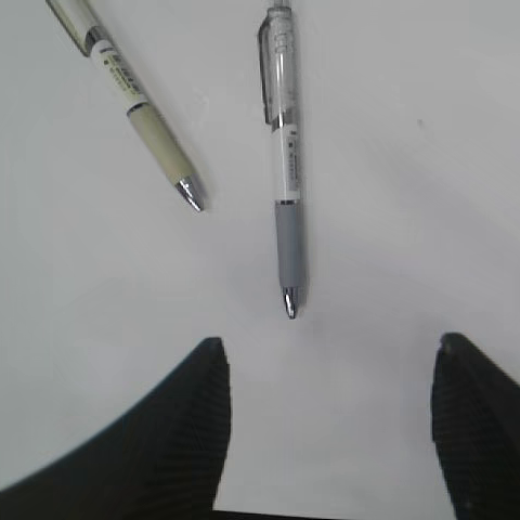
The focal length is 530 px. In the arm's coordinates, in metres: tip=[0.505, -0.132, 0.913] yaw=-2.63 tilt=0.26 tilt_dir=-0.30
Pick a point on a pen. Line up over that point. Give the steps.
Pen: pixel (180, 170)
Where the gripper would land: (372, 231)
Offset right in the image: about -0.089 m
Offset up in the image: about 0.026 m
Image right, in the arm's axes = (cos(yaw), sin(yaw)) = (cos(-2.63), sin(-2.63)) = (-0.872, -0.490)
Image up, in the arm's axes = (-sin(yaw), cos(yaw)) = (0.490, -0.872)
Move = offset right * image right + offset up * image up = -0.089 * (-0.872, -0.490) + 0.026 * (0.490, -0.872) = (0.090, 0.021) m
New position = tip + move = (0.505, -0.132) + (0.090, 0.021) = (0.595, -0.111) m
Distance to move = sqrt(0.090^2 + 0.021^2) = 0.092 m
Already lined up (within 0.02 m)? 0.092 >= 0.02, so no
